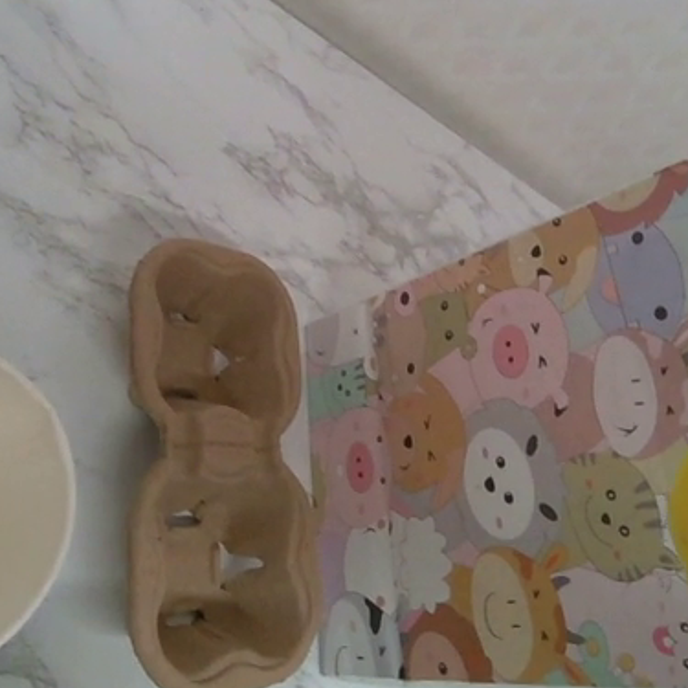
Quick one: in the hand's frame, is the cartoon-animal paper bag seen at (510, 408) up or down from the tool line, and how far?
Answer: Go 16.5 cm down.
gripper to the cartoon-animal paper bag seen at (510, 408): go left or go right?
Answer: From what I can see, right.
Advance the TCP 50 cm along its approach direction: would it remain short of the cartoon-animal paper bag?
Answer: no
